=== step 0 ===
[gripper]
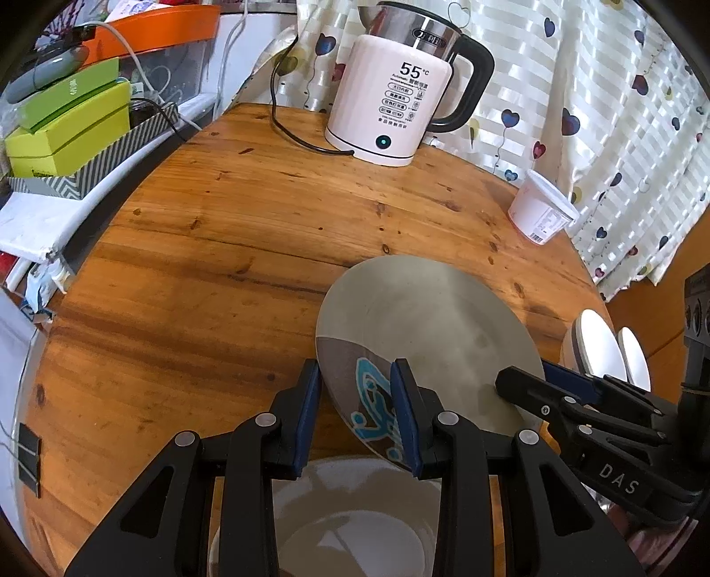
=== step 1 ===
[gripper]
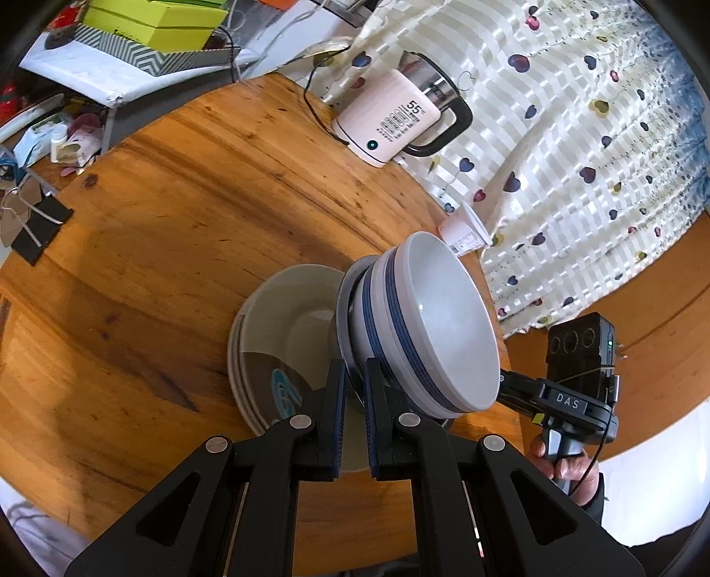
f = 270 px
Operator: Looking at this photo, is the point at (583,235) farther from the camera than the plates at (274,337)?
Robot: yes
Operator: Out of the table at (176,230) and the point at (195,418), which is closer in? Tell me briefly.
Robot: That's the point at (195,418).
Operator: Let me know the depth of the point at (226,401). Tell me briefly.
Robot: Close to 143 mm.
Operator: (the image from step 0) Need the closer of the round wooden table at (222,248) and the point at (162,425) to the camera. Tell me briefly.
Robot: The point at (162,425) is the nearer one.
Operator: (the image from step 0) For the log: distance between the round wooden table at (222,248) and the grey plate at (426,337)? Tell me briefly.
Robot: approx 166 mm
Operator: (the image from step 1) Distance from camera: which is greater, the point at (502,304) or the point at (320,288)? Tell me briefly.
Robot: Probably the point at (502,304).
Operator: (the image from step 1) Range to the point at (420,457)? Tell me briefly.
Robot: 64 mm, roughly.
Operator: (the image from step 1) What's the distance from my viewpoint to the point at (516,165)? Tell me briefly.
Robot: Roughly 607 mm.
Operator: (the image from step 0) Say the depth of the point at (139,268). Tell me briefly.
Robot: Somewhere near 165 mm.
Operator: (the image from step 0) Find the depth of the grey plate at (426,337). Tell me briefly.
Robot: 154 mm from the camera.
